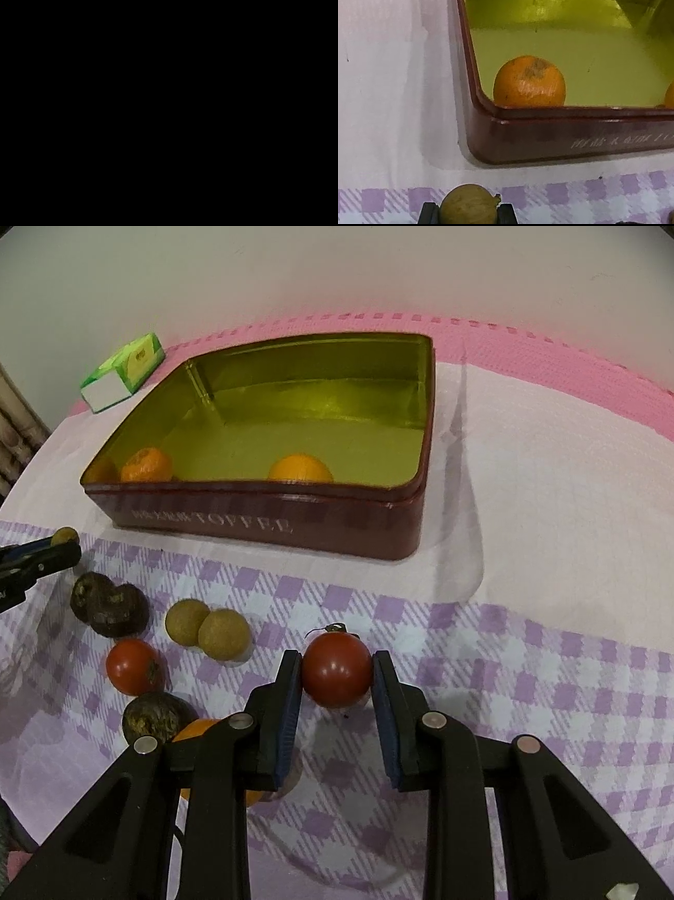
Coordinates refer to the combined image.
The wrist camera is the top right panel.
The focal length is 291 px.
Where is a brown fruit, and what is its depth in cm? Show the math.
Location: (468, 213)
Edge pixels: (439, 208), (496, 220)
Span in the image = sqrt((496 - 439)**2 + (220 - 208)**2) = 58 px
True span ~ 2.3 cm
Depth = focal length * true span / span in the image = 291 * 2.3 / 58 = 11.5 cm
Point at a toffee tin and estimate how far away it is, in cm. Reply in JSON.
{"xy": [607, 142], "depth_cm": 15.0}
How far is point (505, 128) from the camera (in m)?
0.129
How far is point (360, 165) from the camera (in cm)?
15.6
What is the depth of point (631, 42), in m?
0.226
